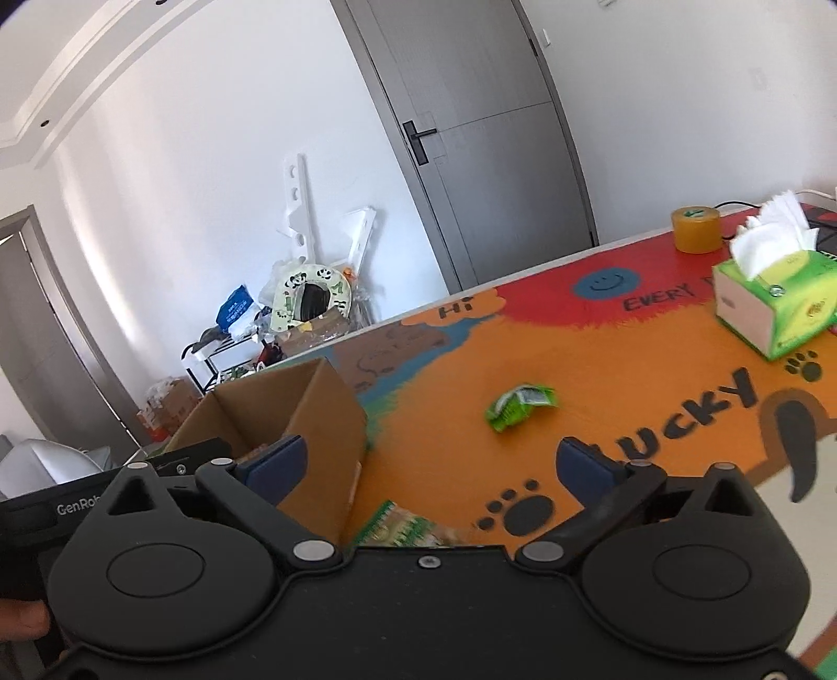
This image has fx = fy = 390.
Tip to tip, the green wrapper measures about 6.3 centimeters.
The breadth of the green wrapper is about 2.7 centimeters.
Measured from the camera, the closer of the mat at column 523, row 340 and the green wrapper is the green wrapper.
